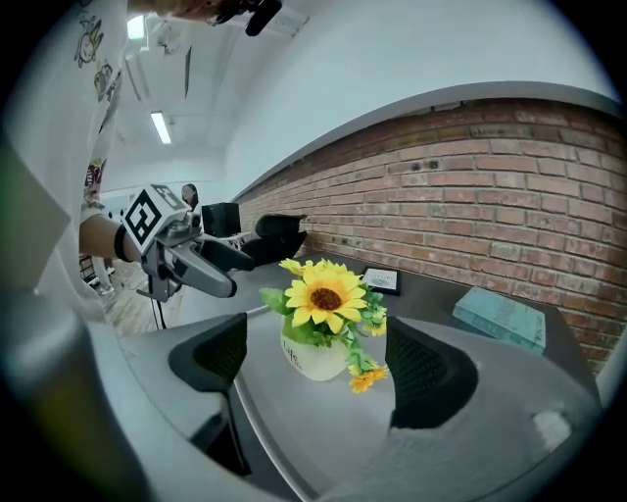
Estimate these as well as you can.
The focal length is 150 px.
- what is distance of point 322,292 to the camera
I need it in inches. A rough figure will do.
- 6 inches, roughly.
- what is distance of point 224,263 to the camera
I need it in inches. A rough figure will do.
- 9 inches, roughly.
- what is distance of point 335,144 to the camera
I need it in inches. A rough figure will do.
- 30 inches, roughly.
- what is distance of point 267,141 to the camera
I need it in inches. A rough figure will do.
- 44 inches, roughly.
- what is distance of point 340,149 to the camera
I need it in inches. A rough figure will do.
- 29 inches, roughly.
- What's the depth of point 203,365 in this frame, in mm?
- Point 203,365 sits about 41 millimeters away.
